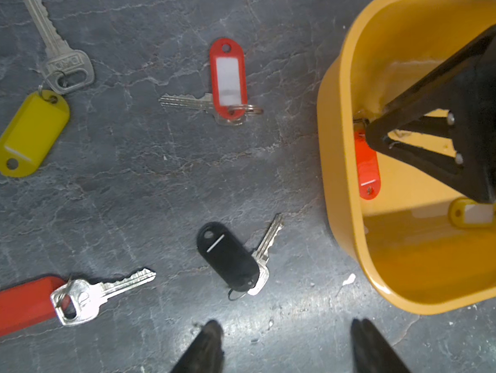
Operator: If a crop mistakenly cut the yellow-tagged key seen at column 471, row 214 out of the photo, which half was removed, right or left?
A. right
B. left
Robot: A
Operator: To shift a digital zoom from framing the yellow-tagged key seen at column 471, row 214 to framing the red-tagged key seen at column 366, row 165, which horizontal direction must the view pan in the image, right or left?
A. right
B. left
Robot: B
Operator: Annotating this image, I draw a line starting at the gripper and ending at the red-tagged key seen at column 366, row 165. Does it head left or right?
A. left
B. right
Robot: B
